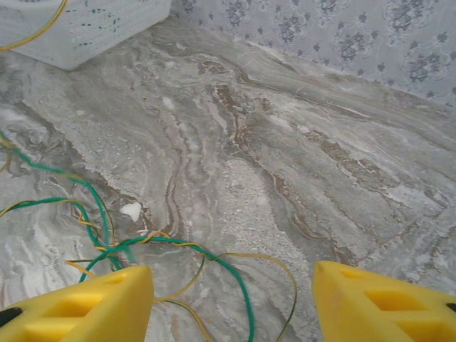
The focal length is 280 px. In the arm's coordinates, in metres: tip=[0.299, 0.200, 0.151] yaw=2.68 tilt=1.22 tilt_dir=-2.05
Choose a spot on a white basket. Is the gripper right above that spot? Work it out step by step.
White basket: pixel (89, 26)
Spot straight below the gripper: below the image
Error right in the image ≈ -0.198 m
Error up in the image ≈ 0.391 m
Image right, in the arm's axes = (cos(yaw), sin(yaw)) = (cos(2.68), sin(2.68)) = (-0.895, 0.445)
Image up, in the arm's axes = (-sin(yaw), cos(yaw)) = (-0.445, -0.895)
Move = error right * image right + error up * image up = -0.198 * (-0.895, 0.445) + 0.391 * (-0.445, -0.895) = (0.003, -0.438) m
New position = tip + move = (0.299, 0.200) + (0.003, -0.438) = (0.302, -0.238) m
Length of the move = sqrt(0.003^2 + (-0.438)^2) = 0.438 m
Lined up (within 0.02 m)? 0.438 >= 0.02, so no
